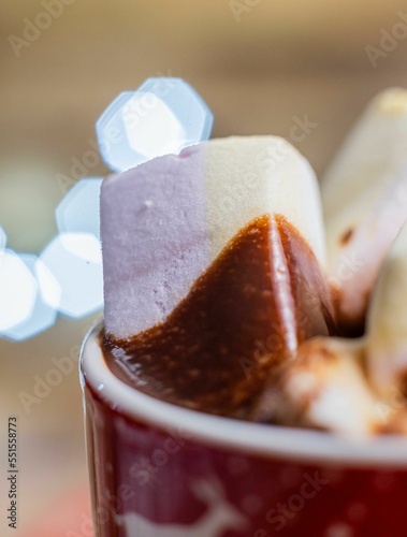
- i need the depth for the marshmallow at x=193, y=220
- Maybe 4.3 inches.
